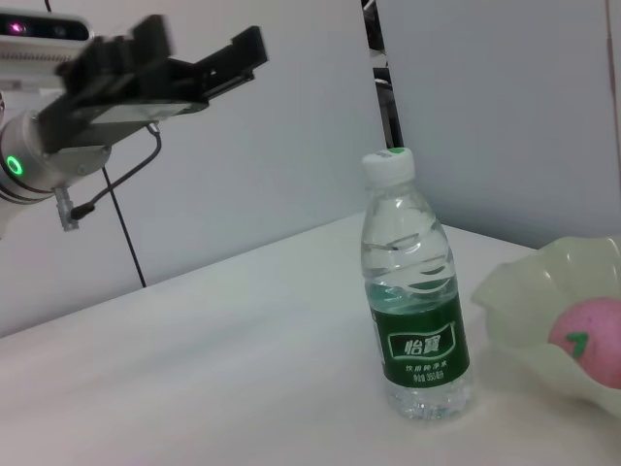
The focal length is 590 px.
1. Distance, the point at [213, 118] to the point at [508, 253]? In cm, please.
~41.9 cm
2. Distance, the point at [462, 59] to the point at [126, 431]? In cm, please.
~53.4 cm
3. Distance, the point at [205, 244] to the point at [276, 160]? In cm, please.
~15.6 cm
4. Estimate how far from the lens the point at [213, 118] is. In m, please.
~0.795 m
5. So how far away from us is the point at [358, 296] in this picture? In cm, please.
~61.7 cm
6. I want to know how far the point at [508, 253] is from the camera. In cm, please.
~63.7 cm
